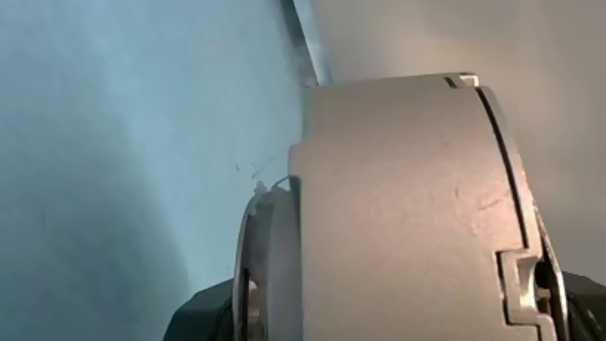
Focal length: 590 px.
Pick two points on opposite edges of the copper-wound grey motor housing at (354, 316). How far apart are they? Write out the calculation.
Real span ~ 4.2 cm
Endpoints: (236, 318), (563, 315)
Span in the image = sqrt((563 - 236)**2 + (318 - 315)**2) = 327 px
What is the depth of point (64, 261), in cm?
14.5
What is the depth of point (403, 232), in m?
0.072
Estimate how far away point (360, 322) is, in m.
0.067
